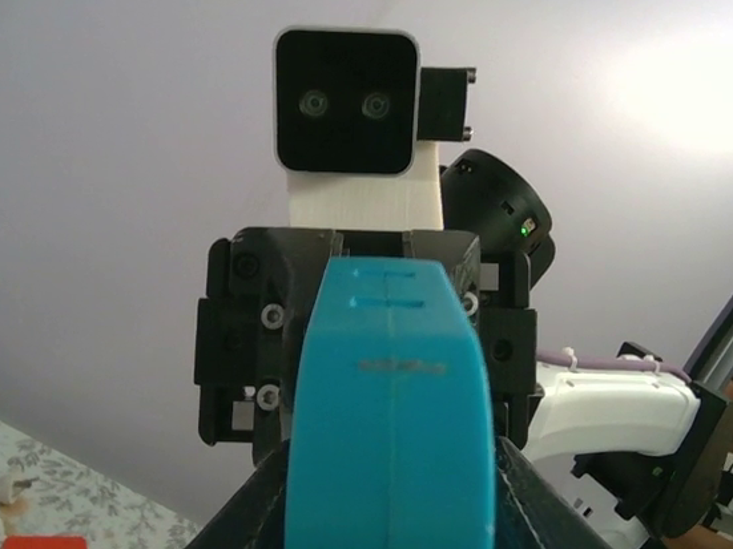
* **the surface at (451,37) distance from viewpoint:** 0.672 meters.
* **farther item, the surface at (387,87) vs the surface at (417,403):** The surface at (387,87).
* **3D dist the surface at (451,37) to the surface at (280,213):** 0.293 meters.
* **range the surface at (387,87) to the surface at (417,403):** 0.123 meters.
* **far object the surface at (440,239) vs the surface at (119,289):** The surface at (119,289).
